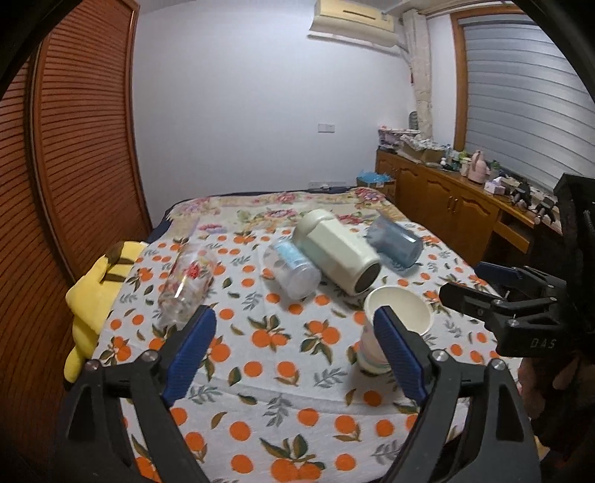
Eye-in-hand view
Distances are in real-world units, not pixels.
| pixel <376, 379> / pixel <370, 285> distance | 6.0 inches |
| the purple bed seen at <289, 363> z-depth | Not in view |
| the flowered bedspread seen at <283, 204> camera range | 53.3 inches |
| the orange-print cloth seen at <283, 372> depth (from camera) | 8.9 inches |
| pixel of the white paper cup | <411, 306> |
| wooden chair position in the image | Not visible |
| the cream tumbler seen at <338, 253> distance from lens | 12.5 inches |
